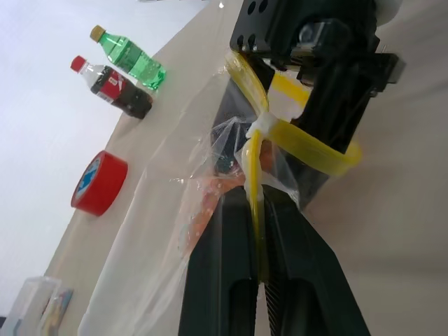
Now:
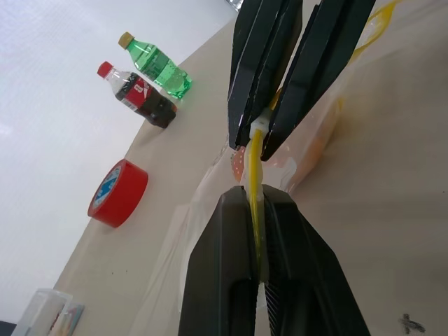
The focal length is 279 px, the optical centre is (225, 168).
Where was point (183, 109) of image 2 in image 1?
[159, 100]
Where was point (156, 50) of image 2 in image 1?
[128, 42]
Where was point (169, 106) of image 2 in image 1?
[144, 98]
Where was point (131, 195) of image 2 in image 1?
[112, 185]
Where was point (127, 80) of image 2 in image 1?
[101, 73]
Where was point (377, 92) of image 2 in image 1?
hidden
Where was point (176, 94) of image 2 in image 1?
[151, 85]
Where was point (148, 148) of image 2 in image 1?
[127, 139]
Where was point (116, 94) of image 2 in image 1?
[91, 88]
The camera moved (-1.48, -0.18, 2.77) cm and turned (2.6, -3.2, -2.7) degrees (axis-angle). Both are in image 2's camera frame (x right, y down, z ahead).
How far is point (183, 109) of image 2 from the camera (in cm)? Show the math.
Match in image 1: (159, 100)
Lens distortion: small
Without the rotation = (159, 100) rotated by (-2.6, 3.2, 2.7) degrees = (179, 111)
Disparity in x = 179 - 183 = -4 px, too small to triangulate
Depth ≈ 52.8 cm
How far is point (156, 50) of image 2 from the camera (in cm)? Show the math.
Match in image 1: (128, 42)
Lens distortion: small
Without the rotation = (128, 42) rotated by (-2.6, 3.2, 2.7) degrees = (152, 55)
Disparity in y = 55 - 50 = 5 px, too small to triangulate
Depth ≈ 52.5 cm
